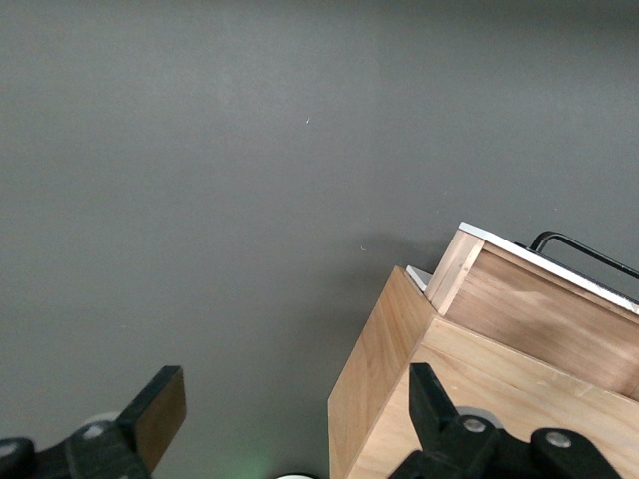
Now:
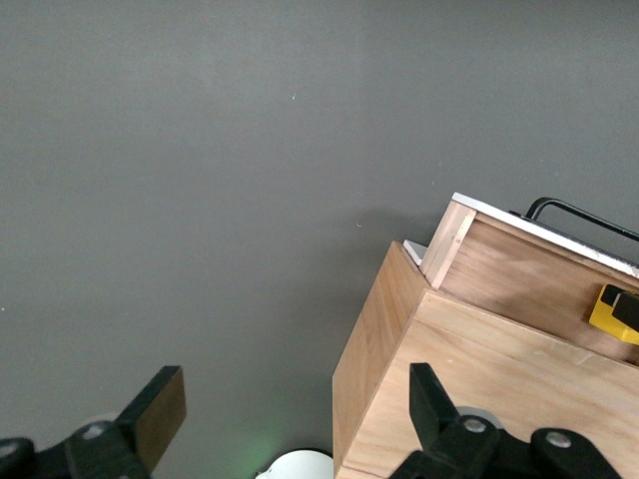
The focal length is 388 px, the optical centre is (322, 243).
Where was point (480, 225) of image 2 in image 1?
[486, 254]
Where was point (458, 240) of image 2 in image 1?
[466, 269]
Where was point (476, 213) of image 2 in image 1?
[485, 243]
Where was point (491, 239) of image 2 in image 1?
[496, 269]
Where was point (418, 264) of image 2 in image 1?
[424, 290]
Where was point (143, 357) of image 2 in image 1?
[136, 372]
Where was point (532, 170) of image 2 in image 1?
[533, 204]
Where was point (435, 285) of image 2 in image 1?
[442, 312]
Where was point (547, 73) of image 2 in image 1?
[550, 113]
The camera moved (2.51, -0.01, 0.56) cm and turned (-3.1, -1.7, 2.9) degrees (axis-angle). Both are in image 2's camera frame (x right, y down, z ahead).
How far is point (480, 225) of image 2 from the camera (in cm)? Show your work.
In image 1: (486, 254)
Lens distortion: small
With the camera's turn undone = (486, 254) rotated by (3.1, 1.7, -2.9) degrees = (500, 224)
Parallax in x = 500 - 480 = 20 px
Pixels from centre = 500 - 322 = 178 px
Depth = (focal length × move right - pixels from centre × move ahead) / parallax = (388 × 2.51 - 178 × 0.56) / 20 = (973.88 - 99.68) / 20 = 874.2 / 20 = 43.7 cm
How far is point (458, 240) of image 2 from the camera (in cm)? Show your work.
In image 1: (466, 269)
Lens distortion: small
With the camera's turn undone = (466, 269) rotated by (3.1, 1.7, -2.9) degrees = (480, 240)
Parallax in x = 480 - 458 = 22 px
Pixels from centre = 480 - 322 = 158 px
Depth = (focal length × move right - pixels from centre × move ahead) / parallax = (388 × 2.51 - 158 × 0.56) / 22 = (973.88 - 88.48) / 22 = 885.4 / 22 = 40.2 cm
